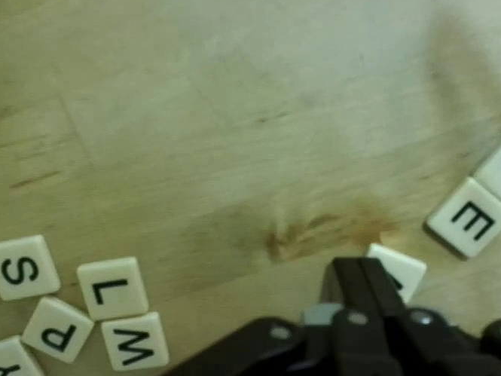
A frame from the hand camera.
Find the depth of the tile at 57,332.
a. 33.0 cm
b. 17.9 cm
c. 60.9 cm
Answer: b.
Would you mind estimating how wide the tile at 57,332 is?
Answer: 1.9 cm
